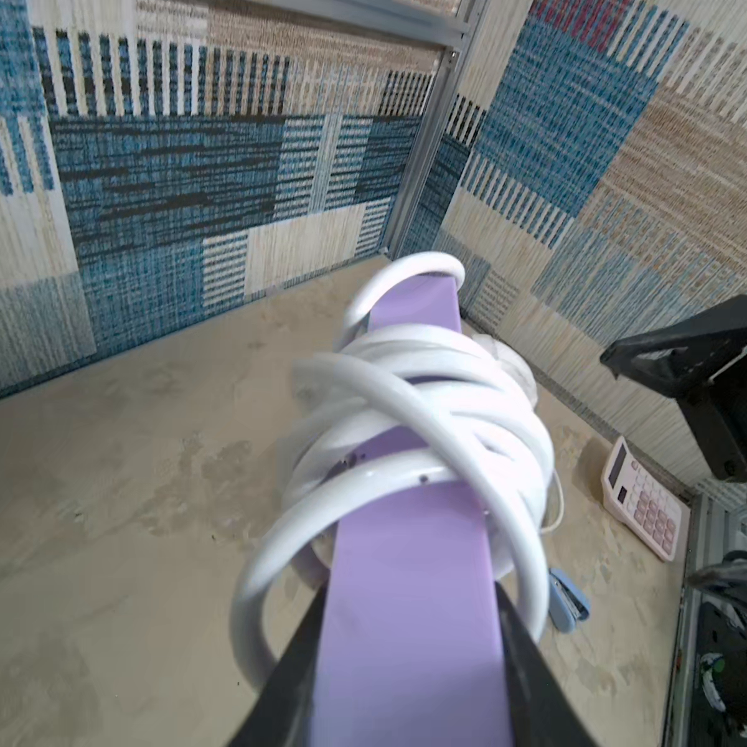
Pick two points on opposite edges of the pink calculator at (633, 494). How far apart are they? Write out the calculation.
Real size ≈ 14.9 cm
Opposite edges: (605, 463), (677, 542)
Size in the image = √((677 − 605)² + (542 − 463)²) = 107 px
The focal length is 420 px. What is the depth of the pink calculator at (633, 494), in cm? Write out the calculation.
Distance from the camera = focal length × real size ÷ size in the image = 420 × 14.9 ÷ 107 = 58.5 cm
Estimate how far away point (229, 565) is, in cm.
39.5
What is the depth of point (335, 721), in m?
0.065
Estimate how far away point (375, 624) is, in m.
0.074
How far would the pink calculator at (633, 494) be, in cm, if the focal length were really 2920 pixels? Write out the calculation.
Distance from the camera = focal length × real size ÷ size in the image = 2920 × 14.9 ÷ 107 = 406.6 cm
